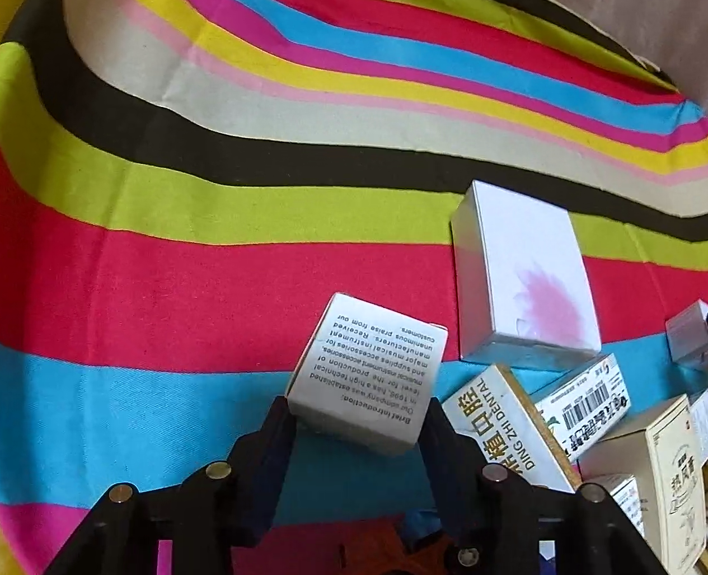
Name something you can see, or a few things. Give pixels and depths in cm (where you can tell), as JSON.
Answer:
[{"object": "orange toy vehicle", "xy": [399, 566], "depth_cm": 8.0}, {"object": "dental carton", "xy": [505, 425], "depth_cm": 10.9}, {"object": "pink flower", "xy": [554, 308], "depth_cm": 13.7}, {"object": "cloth", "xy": [136, 291], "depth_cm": 13.8}, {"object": "barcode carton", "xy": [584, 403], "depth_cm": 12.5}, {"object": "tan carton", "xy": [674, 481]}]

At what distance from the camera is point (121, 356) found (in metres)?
0.124

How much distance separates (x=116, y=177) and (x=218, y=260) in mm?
78

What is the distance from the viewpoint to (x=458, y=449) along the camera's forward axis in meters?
0.080

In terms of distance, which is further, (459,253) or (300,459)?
(459,253)

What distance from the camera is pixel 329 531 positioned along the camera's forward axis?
4.29 inches

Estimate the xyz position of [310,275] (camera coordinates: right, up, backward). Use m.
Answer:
(-0.021, 0.006, -0.166)

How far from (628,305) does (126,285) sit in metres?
0.317

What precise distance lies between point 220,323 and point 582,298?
17.2 centimetres

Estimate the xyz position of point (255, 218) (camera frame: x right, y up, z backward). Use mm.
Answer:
(-53, 38, -178)

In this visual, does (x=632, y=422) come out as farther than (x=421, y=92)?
No

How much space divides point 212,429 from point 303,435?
0.037m

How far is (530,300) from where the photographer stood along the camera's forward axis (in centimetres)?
13.6

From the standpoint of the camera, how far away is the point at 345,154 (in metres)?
0.217

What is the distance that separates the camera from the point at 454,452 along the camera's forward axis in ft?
0.259

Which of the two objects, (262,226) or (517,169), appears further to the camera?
(517,169)

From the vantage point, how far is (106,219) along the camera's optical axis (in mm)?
139

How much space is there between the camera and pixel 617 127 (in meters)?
0.373
